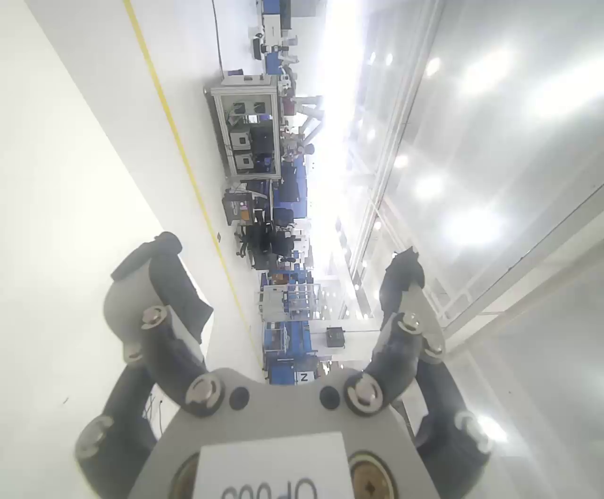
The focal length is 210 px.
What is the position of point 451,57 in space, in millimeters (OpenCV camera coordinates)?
(3203, -3787, 4191)

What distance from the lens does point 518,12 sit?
315.6 centimetres

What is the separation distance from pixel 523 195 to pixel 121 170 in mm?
5289

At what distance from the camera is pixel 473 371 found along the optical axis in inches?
205.23

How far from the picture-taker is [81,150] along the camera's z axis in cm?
35.2

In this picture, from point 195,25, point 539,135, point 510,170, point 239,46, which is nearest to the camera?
point 195,25

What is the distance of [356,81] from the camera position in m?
4.96

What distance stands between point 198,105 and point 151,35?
0.83 m

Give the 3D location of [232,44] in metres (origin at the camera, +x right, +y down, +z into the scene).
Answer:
(-1.036, -3.650, 3.786)

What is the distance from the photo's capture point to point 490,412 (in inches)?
189.86

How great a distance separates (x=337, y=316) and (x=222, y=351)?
582.8cm

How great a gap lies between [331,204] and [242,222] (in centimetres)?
322.2

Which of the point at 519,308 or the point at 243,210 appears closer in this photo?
the point at 243,210

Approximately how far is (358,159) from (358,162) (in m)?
0.09

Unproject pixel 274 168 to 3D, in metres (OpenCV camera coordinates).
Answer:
(-0.275, -1.351, 3.594)

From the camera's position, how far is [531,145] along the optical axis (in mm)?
3263

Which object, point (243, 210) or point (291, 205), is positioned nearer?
point (243, 210)

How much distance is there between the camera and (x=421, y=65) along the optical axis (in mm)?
4694

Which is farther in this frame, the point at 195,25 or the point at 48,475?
the point at 195,25

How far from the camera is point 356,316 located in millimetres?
8025

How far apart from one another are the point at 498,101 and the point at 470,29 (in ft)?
5.09

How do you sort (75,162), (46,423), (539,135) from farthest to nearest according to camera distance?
1. (539,135)
2. (75,162)
3. (46,423)

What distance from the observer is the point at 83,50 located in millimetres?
1098
